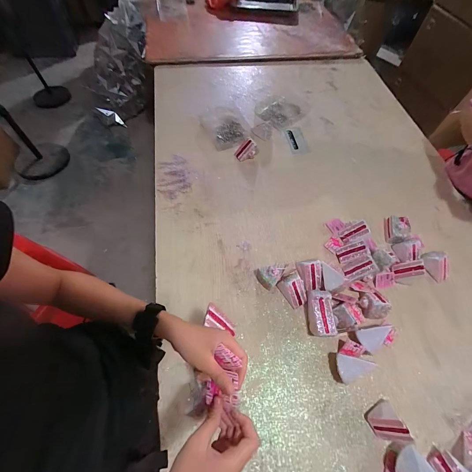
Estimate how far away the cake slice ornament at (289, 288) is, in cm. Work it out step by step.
Endpoints: (284, 276), (302, 306)
Real size ≈ 9.5 cm
Size in the image = sqrt((302 - 284)^2 + (306 - 276)^2) = 35 px
Focal length ≈ 240 px
Distance from the camera = focal length * real size / size in the image = 240 * 9.5 / 35 = 65.1 cm
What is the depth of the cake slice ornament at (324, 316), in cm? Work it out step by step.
Endpoints: (318, 290), (323, 337)
Real size ≈ 12.3 cm
Size in the image = sqrt((323 - 318)^2 + (337 - 290)^2) = 47 px
Distance from the camera = focal length * real size / size in the image = 240 * 12.3 / 47 = 62.8 cm
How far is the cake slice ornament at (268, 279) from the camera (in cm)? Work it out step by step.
Endpoints: (254, 272), (284, 272)
Real size ≈ 8.4 cm
Size in the image = 284 - 254 = 30 px
Distance from the camera = focal length * real size / size in the image = 240 * 8.4 / 30 = 67.2 cm
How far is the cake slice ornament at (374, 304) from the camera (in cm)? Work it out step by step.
Endpoints: (358, 305), (391, 305)
Real size ≈ 8.7 cm
Size in the image = 391 - 358 = 33 px
Distance from the camera = focal length * real size / size in the image = 240 * 8.7 / 33 = 63.3 cm
